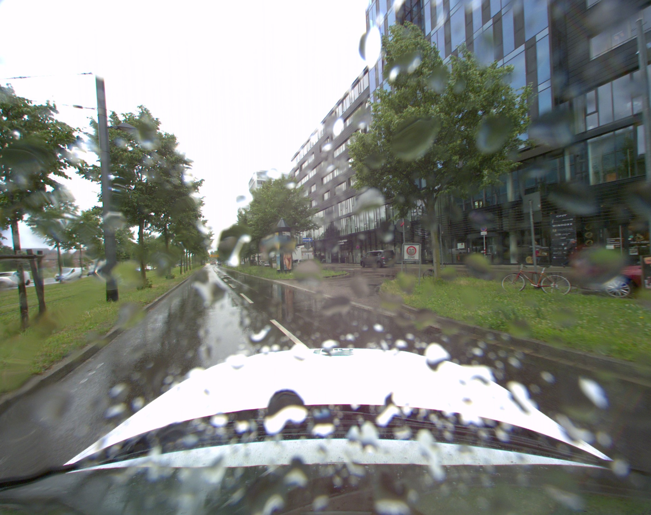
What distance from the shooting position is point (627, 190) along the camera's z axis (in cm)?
1471

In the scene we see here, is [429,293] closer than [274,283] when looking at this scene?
Yes

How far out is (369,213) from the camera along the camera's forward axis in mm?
36382

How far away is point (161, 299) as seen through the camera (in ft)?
34.3

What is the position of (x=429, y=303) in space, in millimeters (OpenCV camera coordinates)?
(2613, 1242, 6422)

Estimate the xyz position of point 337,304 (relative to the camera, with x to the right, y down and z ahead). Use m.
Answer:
(0.23, 1.58, 8.10)

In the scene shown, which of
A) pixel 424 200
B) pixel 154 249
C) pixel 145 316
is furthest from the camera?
pixel 154 249

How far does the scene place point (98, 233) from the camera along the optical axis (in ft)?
122

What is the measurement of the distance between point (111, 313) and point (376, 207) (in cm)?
3185

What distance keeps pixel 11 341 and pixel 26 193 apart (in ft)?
10.3

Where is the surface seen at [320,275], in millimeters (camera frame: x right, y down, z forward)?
(-694, 1476, 18285)

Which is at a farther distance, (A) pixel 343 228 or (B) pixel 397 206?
(A) pixel 343 228

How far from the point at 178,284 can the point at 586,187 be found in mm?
27906

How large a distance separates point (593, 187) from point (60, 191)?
25219 millimetres

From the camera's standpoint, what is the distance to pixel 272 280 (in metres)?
18.2

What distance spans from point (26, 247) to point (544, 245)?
30.7 m

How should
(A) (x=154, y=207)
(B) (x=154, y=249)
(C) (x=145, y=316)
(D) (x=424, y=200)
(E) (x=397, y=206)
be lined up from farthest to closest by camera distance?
(B) (x=154, y=249) → (A) (x=154, y=207) → (E) (x=397, y=206) → (D) (x=424, y=200) → (C) (x=145, y=316)

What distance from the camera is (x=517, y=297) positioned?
6.75 meters

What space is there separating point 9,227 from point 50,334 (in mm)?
2794

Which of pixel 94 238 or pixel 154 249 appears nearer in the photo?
pixel 94 238

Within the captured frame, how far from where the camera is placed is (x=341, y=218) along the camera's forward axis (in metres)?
43.8

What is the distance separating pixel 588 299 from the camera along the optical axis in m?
6.11

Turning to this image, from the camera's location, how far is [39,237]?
25.8 meters
